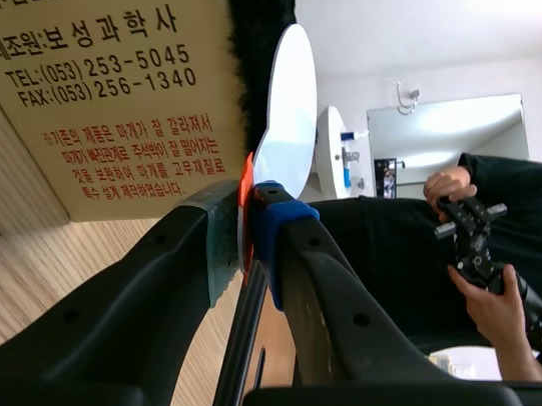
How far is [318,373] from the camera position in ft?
0.23

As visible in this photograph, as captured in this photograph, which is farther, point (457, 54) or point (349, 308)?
point (457, 54)

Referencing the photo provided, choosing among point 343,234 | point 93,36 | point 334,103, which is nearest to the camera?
point 93,36

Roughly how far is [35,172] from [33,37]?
6.4 centimetres

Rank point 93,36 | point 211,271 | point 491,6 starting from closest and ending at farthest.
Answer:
point 211,271
point 93,36
point 491,6

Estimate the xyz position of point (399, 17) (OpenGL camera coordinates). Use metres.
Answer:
(0.584, 0.846, -1.717)

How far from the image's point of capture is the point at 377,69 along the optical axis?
227.7 cm

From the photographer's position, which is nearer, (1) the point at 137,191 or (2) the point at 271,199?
(2) the point at 271,199

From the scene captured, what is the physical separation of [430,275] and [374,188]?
1.71 metres

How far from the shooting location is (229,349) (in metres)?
0.39

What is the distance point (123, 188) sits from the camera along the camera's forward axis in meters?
0.17

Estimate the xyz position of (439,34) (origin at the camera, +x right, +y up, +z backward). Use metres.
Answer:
(0.835, 0.838, -1.866)

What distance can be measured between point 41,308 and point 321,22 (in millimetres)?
1836

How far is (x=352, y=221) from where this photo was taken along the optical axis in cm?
87.9

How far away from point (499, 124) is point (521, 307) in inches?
86.73

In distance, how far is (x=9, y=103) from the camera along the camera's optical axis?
15.2cm

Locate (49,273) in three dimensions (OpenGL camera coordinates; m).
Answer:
(-0.100, -0.032, -0.182)

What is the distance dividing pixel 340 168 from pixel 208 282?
2248mm

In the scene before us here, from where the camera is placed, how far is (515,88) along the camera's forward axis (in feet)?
7.08

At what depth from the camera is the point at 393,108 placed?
7.795 ft

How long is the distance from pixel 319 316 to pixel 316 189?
2325 mm

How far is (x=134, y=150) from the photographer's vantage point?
0.507 feet

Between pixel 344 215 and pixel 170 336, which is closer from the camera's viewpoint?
pixel 170 336
